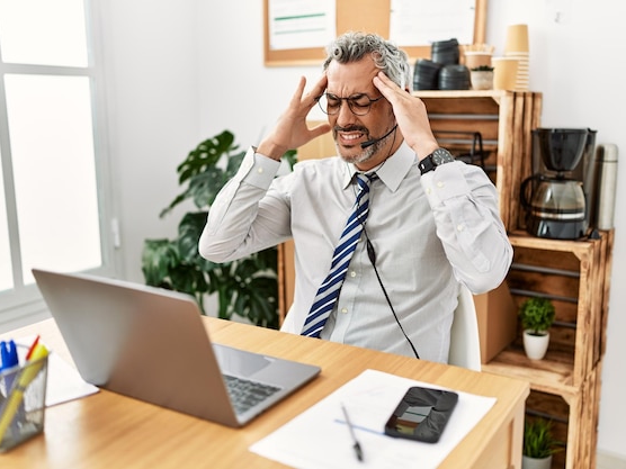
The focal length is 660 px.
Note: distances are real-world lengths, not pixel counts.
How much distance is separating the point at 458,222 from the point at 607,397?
1386mm

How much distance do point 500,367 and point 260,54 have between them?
1.78 meters

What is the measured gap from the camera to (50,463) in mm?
881

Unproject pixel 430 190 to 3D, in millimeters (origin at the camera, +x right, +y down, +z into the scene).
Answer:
(259, -97, 1455)

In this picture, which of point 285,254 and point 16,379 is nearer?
point 16,379

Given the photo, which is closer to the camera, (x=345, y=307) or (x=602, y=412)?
(x=345, y=307)

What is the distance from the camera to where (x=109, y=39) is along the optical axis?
9.55 ft

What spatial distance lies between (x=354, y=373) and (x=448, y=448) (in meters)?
0.28

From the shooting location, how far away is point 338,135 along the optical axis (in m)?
1.67

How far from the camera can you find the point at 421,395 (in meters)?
1.04

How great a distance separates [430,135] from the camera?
1508mm

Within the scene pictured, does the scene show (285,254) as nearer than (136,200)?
Yes

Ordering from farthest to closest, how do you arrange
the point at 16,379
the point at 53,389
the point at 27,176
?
the point at 27,176
the point at 53,389
the point at 16,379

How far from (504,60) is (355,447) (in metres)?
1.67

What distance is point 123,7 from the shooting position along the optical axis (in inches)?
117

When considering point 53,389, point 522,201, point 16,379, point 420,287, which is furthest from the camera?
point 522,201

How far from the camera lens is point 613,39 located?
2.21 meters

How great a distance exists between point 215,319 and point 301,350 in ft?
0.88

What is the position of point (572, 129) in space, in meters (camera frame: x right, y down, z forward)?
(0.83, -0.33, 2.10)

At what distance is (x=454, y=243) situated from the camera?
1.44 m

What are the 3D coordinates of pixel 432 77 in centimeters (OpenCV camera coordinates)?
(43, -56, 235)

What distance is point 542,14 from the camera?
91.0 inches

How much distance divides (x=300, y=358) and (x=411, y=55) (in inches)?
67.7
